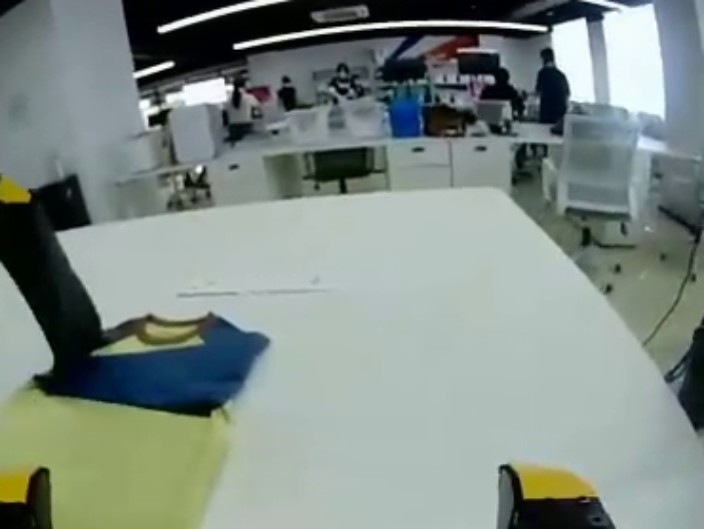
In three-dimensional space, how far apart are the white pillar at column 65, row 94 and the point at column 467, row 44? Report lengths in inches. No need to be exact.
250 in.
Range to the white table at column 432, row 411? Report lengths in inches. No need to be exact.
15 in.
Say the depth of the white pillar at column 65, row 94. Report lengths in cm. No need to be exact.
228 cm.
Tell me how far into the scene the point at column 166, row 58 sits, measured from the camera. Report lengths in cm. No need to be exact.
563 cm.
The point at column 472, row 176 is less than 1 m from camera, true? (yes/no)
No.
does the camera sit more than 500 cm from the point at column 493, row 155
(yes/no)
No.
